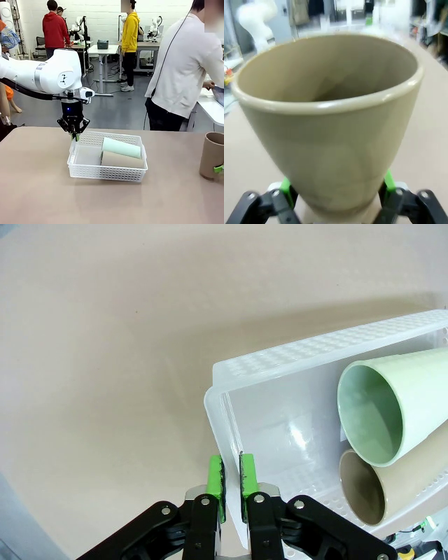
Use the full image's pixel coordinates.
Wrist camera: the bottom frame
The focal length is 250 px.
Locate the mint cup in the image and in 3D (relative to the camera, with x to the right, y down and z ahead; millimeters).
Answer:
[378,402], at (132, 6, 189)

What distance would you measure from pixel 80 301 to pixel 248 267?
0.157 meters

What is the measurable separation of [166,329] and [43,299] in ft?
0.452

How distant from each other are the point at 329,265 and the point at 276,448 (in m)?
0.186

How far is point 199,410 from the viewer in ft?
0.811

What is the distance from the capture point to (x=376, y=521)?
0.608 feet

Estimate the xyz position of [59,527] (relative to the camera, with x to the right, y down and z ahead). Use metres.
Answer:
(-0.288, 0.231, 0.335)

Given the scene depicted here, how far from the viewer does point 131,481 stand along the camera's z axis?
0.284 m

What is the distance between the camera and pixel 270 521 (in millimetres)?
85

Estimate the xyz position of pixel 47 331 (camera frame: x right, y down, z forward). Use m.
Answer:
(-0.181, -0.066, 0.211)

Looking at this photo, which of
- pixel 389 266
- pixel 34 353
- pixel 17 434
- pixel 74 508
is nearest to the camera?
pixel 389 266

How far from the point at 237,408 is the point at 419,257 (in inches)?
10.22

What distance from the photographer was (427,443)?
0.593 ft

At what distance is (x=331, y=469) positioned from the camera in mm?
264

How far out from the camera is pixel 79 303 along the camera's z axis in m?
0.202

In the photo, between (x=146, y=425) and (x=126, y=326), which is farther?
(x=146, y=425)

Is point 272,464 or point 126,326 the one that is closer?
point 126,326

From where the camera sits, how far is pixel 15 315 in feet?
0.659
